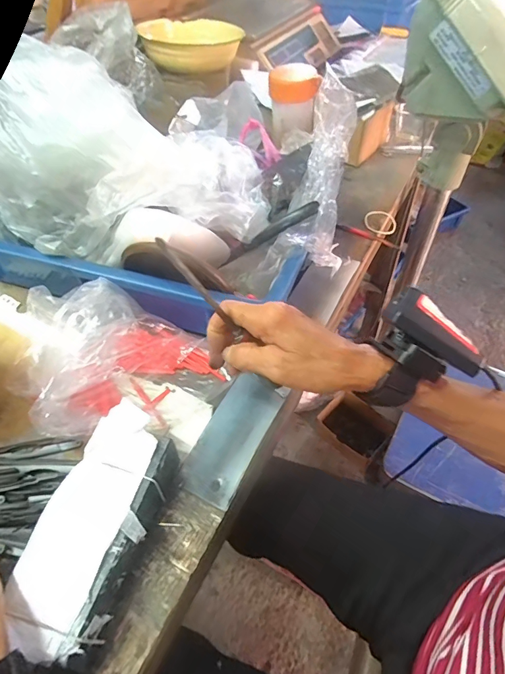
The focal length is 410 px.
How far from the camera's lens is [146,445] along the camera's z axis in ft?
1.05

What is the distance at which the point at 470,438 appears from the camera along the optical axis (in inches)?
12.16

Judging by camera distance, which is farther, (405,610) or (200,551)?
(405,610)

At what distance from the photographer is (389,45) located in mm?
1035

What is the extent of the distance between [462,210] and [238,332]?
5.274 ft

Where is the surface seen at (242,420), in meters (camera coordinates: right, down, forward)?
(-0.009, 0.075, 0.372)

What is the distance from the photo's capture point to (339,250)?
0.53 m

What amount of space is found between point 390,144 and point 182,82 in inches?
15.40

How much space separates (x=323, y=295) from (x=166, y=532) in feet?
0.96

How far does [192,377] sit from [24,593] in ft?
0.70

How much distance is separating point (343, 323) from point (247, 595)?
77.9 cm

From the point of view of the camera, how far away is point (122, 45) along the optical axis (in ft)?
2.15

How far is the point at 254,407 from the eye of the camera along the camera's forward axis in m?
0.38

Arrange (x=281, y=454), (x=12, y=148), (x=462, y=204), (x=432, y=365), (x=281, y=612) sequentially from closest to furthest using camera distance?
(x=432, y=365), (x=12, y=148), (x=281, y=612), (x=281, y=454), (x=462, y=204)

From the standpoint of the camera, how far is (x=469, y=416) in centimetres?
29.6

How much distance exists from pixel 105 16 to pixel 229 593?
1064mm

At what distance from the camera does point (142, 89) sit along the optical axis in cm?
66.1

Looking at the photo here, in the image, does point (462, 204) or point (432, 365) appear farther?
point (462, 204)

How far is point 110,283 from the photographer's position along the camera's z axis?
40.5 cm

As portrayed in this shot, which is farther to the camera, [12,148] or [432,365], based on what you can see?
[12,148]

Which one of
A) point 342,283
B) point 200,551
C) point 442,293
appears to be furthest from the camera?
point 442,293

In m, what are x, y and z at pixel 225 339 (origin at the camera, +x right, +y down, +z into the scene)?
(-0.020, 0.002, 0.316)

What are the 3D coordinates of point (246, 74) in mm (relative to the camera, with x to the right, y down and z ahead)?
(-12, -511, 806)
